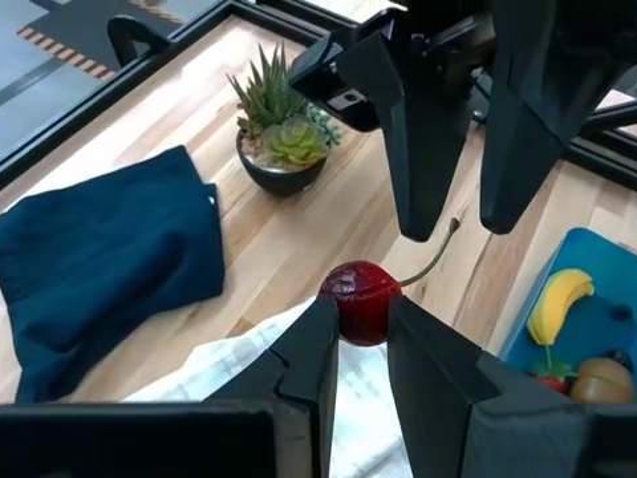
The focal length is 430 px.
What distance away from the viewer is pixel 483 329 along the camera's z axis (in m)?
0.429

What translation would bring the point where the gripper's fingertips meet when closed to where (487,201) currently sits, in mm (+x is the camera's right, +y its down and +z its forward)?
(36, -31, 13)

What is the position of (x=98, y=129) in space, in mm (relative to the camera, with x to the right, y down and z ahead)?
(-278, -138, 549)

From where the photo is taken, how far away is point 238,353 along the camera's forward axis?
0.374m

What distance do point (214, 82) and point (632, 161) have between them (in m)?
0.566

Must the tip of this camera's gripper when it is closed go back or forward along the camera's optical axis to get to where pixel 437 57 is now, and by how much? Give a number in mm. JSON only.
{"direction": "forward", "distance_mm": 61}

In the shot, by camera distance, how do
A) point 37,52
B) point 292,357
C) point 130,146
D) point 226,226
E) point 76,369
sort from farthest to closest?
point 37,52 > point 130,146 > point 226,226 > point 76,369 > point 292,357

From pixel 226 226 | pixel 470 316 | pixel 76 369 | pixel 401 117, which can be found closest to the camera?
pixel 401 117

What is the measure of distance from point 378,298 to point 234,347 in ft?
0.971

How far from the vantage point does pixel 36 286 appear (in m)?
0.429

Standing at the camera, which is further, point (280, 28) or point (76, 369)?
point (280, 28)

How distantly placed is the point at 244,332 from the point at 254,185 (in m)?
0.181

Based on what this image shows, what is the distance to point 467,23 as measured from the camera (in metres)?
0.157

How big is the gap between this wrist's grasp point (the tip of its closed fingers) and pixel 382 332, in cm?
0.5

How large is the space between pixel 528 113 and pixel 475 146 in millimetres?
474

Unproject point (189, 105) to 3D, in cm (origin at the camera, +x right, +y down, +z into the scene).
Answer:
(-17.2, -17.7, 57.7)

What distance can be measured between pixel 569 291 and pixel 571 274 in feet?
0.067

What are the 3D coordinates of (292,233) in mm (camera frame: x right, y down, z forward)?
(-28, -6, 480)

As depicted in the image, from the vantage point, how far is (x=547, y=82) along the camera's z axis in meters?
0.124

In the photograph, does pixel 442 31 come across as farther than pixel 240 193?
No

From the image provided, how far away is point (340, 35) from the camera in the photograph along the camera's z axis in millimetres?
193

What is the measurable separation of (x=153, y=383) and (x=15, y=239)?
8.82 inches

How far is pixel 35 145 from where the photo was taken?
50.9cm

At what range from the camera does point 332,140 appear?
1.650ft

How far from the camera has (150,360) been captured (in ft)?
1.315

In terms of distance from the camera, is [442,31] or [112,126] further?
[112,126]

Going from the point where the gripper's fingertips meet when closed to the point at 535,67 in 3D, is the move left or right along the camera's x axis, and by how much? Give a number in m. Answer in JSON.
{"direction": "right", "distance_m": 0.047}
